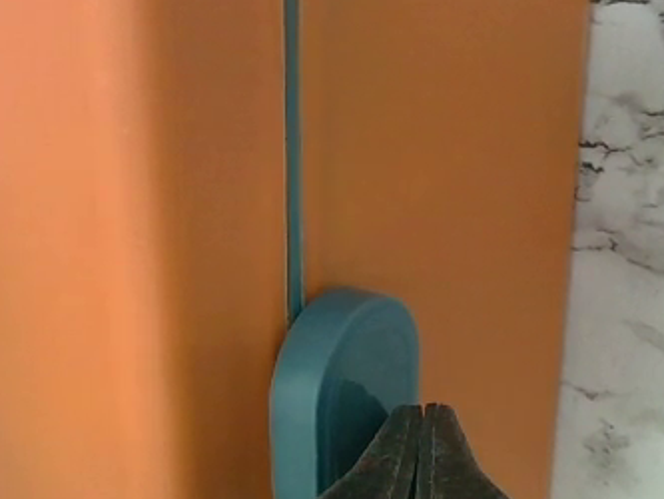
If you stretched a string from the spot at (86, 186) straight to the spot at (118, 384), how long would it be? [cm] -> About 3.0 centimeters
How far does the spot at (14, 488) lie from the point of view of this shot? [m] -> About 0.161 meters
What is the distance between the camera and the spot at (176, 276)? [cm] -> About 11.8 centimeters
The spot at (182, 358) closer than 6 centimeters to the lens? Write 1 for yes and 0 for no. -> 0
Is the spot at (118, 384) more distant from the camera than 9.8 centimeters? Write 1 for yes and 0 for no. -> 1
